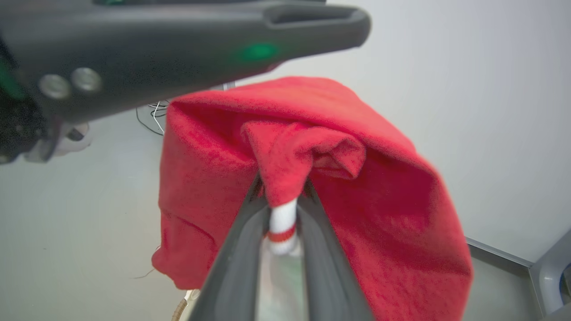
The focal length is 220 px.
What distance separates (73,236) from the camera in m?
0.583

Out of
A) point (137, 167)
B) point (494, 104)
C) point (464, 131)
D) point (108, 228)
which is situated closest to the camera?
point (494, 104)

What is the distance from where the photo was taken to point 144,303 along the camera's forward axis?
0.497 metres

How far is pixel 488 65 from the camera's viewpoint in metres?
0.393

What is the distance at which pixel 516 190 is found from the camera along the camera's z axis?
0.460 m

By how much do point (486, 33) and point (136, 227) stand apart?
0.963m

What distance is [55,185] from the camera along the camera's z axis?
26.89 inches

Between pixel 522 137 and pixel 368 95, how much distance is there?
32.1 centimetres

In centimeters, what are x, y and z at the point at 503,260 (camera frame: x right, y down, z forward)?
(62.6, 28.7, 58.0)

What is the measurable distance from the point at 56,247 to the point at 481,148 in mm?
1076

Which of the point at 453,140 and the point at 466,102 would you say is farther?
the point at 453,140

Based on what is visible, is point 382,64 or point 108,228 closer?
point 382,64

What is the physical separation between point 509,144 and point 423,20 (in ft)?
1.025

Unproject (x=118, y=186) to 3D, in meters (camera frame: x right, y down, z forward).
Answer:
(-0.537, 0.090, 0.700)

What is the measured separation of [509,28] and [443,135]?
226 millimetres

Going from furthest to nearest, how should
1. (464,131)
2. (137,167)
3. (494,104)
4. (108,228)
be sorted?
(137,167) → (108,228) → (464,131) → (494,104)

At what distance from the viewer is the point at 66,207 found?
630mm

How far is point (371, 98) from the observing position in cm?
53.8

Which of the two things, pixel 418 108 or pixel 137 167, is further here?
pixel 137 167

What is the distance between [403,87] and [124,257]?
83.4 cm

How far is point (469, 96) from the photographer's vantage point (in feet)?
1.416

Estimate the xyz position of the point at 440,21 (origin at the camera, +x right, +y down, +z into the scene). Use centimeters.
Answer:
(30.4, -26.6, 40.3)

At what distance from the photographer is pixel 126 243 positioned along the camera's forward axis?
1.985ft
